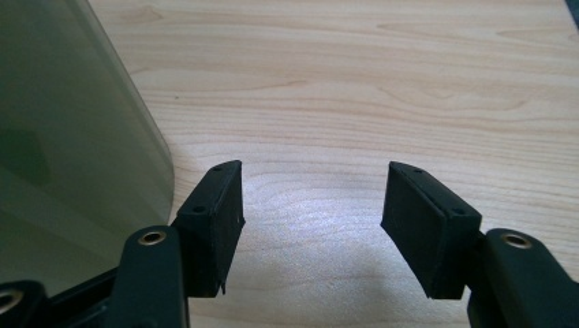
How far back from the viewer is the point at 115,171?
10.6 centimetres

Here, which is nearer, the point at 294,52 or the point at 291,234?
the point at 291,234

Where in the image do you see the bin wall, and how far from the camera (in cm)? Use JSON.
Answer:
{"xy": [70, 137], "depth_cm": 8.6}

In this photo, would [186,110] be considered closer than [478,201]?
No

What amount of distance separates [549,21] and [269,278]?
0.238 m

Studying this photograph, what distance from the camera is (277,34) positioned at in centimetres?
21.3

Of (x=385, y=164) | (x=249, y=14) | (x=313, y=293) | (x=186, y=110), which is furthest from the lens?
(x=249, y=14)

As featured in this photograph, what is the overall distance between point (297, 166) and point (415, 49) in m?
0.115

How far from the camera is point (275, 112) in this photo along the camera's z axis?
0.573 ft

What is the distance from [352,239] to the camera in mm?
132

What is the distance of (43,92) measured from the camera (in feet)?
0.253

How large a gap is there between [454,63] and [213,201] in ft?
0.581

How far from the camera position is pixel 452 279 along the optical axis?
73mm

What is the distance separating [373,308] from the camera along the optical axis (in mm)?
117

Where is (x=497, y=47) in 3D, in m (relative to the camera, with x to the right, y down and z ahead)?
(0.132, -0.074, 0.186)

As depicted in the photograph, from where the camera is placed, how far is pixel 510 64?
0.177m

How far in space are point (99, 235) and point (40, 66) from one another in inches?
1.87

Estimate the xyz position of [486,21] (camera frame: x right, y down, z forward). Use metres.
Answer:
(0.134, -0.097, 0.200)
